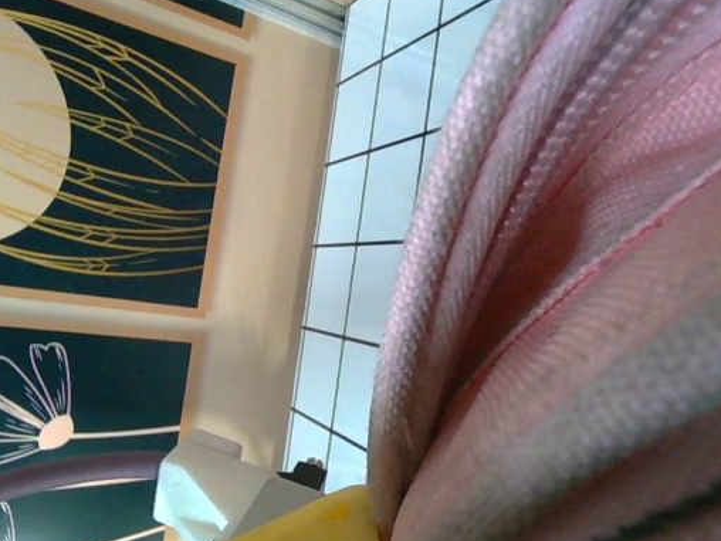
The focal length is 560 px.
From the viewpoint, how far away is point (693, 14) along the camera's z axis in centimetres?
7.4

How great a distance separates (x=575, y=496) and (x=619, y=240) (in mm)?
35

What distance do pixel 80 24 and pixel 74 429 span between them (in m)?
0.444

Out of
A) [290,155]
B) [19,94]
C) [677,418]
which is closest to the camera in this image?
[677,418]

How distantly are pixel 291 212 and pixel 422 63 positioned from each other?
0.282m

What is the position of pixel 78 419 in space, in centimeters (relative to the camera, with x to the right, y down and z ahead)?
(-32.0, 17.0, 63.8)

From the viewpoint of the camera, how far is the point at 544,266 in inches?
3.24

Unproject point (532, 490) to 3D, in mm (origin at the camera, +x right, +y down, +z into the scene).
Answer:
(19, 24, 59)

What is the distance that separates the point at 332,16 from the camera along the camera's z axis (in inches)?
29.29

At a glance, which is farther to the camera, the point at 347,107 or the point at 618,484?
the point at 347,107

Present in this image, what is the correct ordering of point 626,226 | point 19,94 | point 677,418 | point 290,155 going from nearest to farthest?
point 677,418 < point 626,226 < point 19,94 < point 290,155

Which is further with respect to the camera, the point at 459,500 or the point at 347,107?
the point at 347,107

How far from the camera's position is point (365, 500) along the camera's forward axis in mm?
80

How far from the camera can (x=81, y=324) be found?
637mm

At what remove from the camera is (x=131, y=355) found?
663 millimetres

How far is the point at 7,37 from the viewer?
23.50 inches

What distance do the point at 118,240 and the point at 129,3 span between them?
264 mm

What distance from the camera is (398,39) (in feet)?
1.935

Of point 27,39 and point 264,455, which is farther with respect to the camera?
point 264,455

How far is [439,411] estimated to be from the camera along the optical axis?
81 mm

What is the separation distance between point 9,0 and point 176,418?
1.581ft

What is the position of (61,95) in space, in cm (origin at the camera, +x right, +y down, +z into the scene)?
(-31.9, -18.6, 62.1)

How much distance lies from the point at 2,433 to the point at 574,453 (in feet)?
2.287
